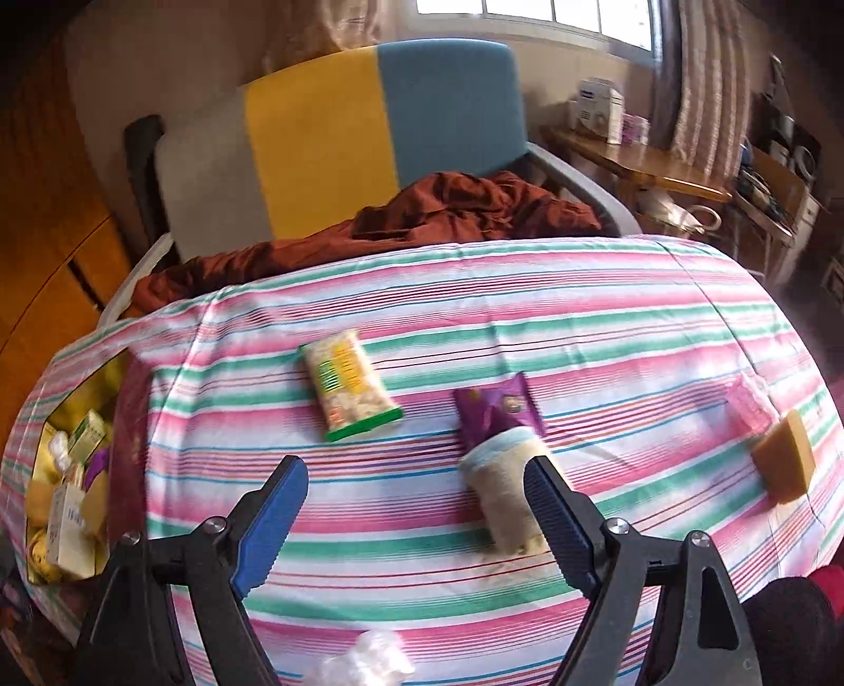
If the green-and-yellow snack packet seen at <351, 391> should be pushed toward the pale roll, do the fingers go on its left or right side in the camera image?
Left
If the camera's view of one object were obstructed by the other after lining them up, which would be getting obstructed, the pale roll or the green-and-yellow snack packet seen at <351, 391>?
The green-and-yellow snack packet
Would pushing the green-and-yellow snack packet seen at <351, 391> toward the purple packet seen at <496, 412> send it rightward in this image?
Yes
